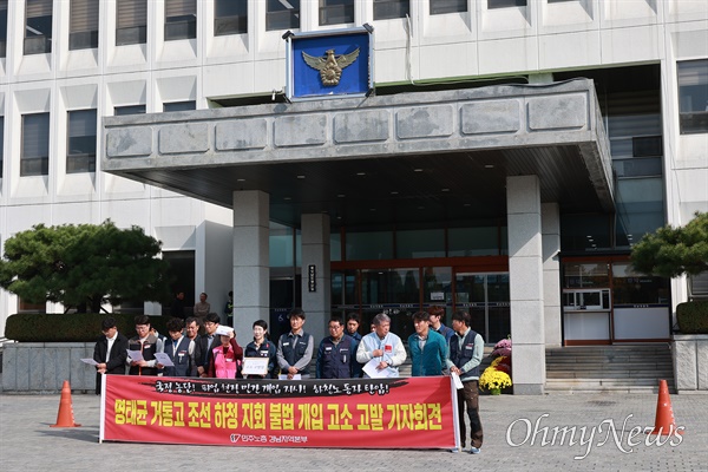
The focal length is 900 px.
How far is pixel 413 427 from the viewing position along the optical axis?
11.7m

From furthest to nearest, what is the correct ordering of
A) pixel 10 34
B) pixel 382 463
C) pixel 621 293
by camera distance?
pixel 10 34 > pixel 621 293 > pixel 382 463

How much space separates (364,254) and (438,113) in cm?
1271

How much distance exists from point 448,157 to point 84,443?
868 centimetres

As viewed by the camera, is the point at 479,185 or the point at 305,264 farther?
the point at 305,264

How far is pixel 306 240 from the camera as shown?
90.4 feet

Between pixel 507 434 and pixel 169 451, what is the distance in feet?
15.9

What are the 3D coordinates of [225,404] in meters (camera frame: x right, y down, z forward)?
(-1.76, 2.31, 12.39)

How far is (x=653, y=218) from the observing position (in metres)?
26.2

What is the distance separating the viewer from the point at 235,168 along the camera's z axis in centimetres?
1866

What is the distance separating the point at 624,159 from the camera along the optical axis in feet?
87.3

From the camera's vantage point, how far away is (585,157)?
17938 millimetres

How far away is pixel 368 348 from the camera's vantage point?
12.2 meters

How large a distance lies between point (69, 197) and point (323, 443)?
20.4 m

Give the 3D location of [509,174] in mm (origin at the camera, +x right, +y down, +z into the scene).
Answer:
(3408, -1360, 19781)

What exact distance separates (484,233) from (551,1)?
724 cm

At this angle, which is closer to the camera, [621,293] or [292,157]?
[292,157]

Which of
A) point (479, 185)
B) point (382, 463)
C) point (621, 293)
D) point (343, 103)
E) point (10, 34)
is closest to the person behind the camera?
point (382, 463)

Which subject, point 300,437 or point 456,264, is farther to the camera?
point 456,264

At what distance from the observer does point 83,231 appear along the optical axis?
23016 mm

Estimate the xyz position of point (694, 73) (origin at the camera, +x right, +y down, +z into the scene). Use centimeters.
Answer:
(961, -458, 2544)

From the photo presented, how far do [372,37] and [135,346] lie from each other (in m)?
7.84

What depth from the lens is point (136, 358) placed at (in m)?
13.6
